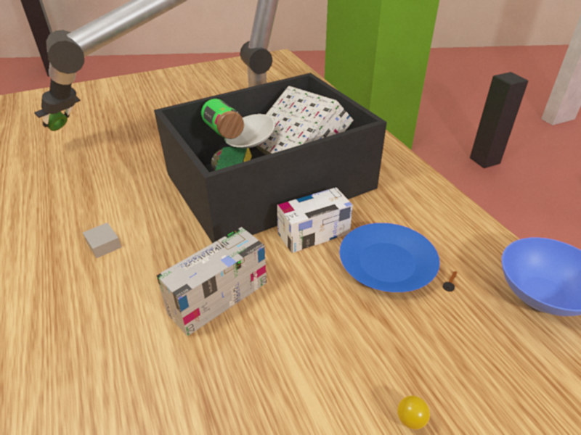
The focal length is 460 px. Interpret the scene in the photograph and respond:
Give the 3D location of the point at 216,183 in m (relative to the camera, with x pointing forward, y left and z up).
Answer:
(0.814, 0.132, 0.060)

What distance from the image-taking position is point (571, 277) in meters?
0.82

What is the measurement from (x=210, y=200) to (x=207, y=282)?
175 millimetres

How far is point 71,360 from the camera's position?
71.3 cm

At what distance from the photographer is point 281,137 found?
3.247ft

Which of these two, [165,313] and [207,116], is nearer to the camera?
[165,313]

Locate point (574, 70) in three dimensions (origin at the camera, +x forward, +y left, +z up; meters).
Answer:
(2.394, -1.480, 0.767)

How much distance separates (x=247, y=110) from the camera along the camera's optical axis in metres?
1.10

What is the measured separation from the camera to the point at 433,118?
267.5 cm

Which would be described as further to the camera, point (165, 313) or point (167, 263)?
point (167, 263)

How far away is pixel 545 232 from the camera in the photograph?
190.4 cm

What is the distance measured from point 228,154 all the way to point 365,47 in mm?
1283

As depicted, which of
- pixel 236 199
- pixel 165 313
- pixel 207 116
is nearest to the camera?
pixel 165 313

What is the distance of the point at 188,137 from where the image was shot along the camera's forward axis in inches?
41.82

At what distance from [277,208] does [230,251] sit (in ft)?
0.65

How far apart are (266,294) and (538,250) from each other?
50.5cm

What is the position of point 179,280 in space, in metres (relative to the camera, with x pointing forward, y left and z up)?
(0.710, 0.173, -0.098)

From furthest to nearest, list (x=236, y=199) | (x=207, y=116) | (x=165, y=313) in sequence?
(x=207, y=116), (x=236, y=199), (x=165, y=313)

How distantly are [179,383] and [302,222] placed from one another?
0.35 m

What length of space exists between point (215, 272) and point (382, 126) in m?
0.47

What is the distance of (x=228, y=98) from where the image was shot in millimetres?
1057

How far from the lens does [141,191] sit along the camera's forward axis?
41.50 inches
